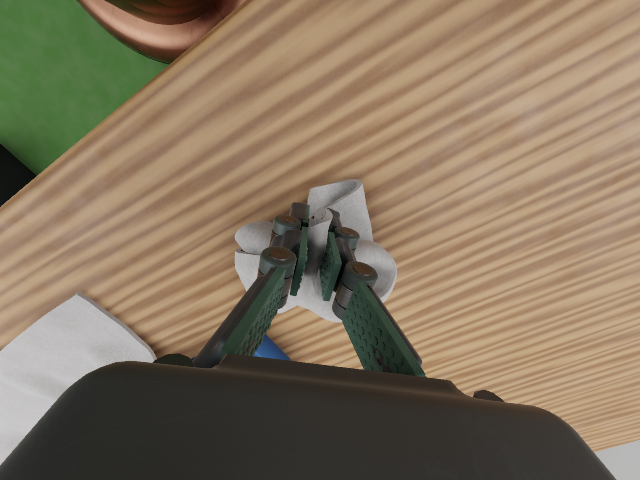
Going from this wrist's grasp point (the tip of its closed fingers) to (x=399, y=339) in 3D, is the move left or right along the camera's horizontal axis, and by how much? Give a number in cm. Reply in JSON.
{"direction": "right", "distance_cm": 3.1}

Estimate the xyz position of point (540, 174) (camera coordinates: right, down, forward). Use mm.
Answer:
(203, -60, 232)

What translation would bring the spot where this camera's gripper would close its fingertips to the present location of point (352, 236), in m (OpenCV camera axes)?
(0.024, 0.003, -0.023)

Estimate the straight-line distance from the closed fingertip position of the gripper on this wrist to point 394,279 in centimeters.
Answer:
7.1

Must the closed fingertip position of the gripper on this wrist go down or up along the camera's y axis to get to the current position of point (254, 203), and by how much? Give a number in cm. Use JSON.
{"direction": "up", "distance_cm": 2.9}

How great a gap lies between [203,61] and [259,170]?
0.085 metres

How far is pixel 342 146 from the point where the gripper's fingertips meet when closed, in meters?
0.089

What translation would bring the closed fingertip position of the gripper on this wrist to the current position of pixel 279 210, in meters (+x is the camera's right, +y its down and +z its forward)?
(-0.033, -0.023, 0.068)

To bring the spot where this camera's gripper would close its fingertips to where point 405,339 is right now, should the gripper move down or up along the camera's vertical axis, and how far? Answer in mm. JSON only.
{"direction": "down", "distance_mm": 39}

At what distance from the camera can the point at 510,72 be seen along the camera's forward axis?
19.4 centimetres

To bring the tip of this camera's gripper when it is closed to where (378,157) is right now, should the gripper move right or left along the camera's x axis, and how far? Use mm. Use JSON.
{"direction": "right", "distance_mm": 56}

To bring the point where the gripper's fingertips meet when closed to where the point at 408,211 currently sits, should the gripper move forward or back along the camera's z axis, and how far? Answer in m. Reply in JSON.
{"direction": "forward", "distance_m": 0.074}

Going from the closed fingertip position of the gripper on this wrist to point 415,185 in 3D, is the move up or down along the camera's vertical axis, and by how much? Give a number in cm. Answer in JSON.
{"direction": "up", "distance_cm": 4.5}

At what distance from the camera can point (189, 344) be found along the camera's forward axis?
313 mm

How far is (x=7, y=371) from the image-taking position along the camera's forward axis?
1.032 ft

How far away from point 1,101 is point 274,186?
3.972ft

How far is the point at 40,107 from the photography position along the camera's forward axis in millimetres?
823

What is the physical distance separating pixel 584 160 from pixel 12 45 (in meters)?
1.362

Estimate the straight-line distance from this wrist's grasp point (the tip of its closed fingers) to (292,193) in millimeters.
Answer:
74

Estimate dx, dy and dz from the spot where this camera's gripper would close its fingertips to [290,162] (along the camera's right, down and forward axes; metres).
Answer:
(-0.021, -0.062, 0.048)
